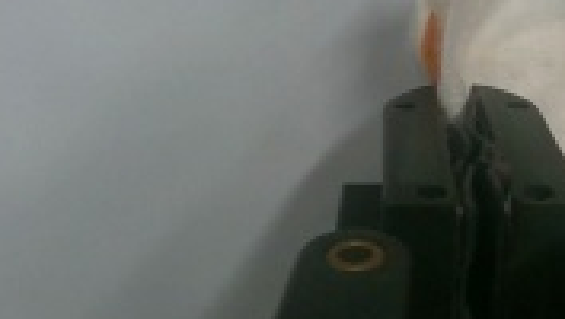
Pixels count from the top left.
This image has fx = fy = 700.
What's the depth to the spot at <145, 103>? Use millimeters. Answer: 122 mm.
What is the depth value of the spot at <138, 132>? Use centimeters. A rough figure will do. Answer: 12 cm.
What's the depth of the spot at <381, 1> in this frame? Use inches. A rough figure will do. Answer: 5 in.
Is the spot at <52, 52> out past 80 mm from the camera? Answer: Yes.
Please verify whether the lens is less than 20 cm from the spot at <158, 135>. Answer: Yes.
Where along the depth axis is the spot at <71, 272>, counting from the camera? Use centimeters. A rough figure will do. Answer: 11 cm.
